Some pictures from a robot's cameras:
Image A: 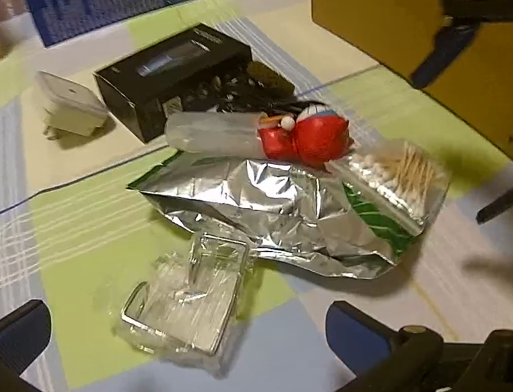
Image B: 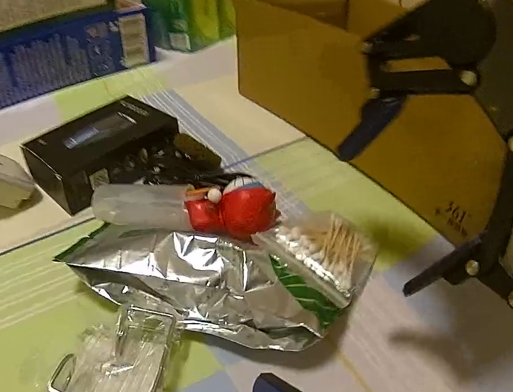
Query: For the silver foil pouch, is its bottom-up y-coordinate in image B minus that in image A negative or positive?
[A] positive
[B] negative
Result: B
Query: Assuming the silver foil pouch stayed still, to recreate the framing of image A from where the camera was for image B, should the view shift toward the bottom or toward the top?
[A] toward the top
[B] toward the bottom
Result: B
